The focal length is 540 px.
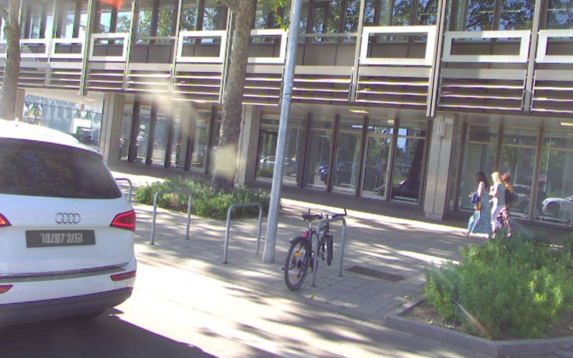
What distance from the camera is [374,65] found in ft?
53.3

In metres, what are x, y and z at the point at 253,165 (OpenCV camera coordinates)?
(-1.27, -0.49, 20.70)

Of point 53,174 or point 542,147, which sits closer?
point 53,174

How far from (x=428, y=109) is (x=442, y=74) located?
4.06 feet

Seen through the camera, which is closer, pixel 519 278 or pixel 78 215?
pixel 78 215

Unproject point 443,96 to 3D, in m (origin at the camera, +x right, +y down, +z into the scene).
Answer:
(4.43, -2.25, 15.18)

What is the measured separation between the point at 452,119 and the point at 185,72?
9744 millimetres

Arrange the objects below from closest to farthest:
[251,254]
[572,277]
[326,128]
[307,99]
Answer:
1. [572,277]
2. [251,254]
3. [307,99]
4. [326,128]

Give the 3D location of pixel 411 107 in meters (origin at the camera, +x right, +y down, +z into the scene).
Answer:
(3.88, -2.14, 16.75)

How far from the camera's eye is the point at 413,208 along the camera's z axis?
19061 millimetres

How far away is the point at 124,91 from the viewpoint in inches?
858

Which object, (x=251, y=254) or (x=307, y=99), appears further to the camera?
(x=307, y=99)

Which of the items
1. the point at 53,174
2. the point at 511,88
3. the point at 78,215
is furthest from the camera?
the point at 511,88

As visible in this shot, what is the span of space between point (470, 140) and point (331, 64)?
589 cm

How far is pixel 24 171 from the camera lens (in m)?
4.20

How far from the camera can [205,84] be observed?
2083cm

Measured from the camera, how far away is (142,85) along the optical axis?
21.1m

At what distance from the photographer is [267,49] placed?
770 inches

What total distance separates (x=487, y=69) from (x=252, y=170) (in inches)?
361

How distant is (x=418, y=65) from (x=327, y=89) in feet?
9.81

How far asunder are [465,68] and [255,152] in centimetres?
834

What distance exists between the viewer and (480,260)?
328 inches

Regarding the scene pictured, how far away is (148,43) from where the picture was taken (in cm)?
2406
